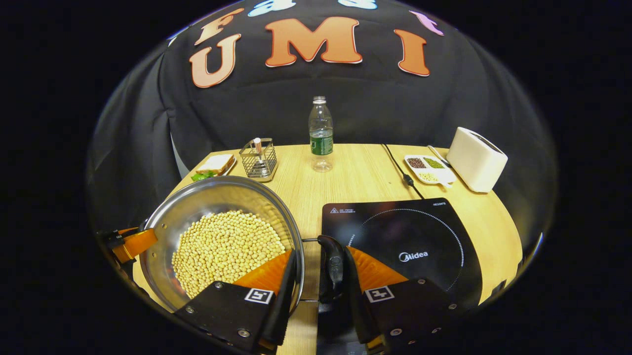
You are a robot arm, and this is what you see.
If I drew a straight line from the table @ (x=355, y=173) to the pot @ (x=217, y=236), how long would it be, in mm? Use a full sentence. Taking depth into account, the table @ (x=355, y=173) and the pot @ (x=217, y=236) are 372 millimetres apart.
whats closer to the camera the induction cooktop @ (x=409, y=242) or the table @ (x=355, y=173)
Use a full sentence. Checking the induction cooktop @ (x=409, y=242) against the table @ (x=355, y=173), the one with less depth is the induction cooktop.
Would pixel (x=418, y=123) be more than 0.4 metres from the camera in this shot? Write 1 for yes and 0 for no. 1
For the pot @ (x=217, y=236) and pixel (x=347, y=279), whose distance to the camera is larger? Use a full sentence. Comparing pixel (x=347, y=279) and the pot @ (x=217, y=236), the more distant object is the pot @ (x=217, y=236).
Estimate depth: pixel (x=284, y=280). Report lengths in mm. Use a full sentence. From the lens, pixel (x=284, y=280) is about 84 millimetres away.
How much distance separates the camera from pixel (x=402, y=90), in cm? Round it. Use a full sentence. In this image, the depth of pixel (x=402, y=90) is roughly 48 centimetres.
